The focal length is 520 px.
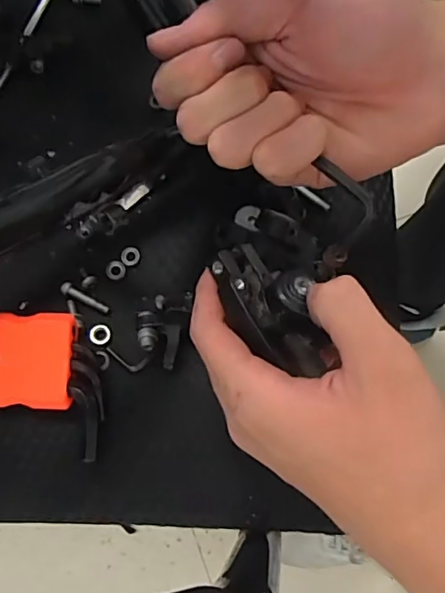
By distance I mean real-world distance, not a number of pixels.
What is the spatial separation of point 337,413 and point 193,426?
0.13 meters

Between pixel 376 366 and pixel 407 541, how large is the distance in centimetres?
6.5

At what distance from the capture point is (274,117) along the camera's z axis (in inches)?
8.34

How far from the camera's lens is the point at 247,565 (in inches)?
11.53

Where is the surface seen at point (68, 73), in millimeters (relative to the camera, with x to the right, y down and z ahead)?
(-104, -150, 359)

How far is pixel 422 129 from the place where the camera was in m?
0.23

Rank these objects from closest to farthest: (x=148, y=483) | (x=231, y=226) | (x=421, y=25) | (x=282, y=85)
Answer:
1. (x=421, y=25)
2. (x=282, y=85)
3. (x=148, y=483)
4. (x=231, y=226)

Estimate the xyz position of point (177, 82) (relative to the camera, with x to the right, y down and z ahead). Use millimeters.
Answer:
(-19, -88, 222)

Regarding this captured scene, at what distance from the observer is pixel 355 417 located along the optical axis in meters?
0.19

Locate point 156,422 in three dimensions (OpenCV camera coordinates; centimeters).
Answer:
(-3.9, 7.5, 30.3)

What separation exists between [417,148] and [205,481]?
0.666 feet

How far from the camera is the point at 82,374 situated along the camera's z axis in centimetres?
29.3

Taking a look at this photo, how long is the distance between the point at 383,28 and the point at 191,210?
0.16 m

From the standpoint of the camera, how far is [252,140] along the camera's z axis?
0.21 metres

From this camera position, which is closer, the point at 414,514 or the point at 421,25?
the point at 414,514

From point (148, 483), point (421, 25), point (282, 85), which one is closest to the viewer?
point (421, 25)

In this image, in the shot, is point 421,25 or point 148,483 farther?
point 148,483

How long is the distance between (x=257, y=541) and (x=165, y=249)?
18.7 centimetres

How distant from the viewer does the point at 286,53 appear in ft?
0.73

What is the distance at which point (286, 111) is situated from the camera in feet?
0.70

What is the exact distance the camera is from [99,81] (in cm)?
35.7

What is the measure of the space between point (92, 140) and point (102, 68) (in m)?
0.05

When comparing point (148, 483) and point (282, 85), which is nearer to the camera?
point (282, 85)
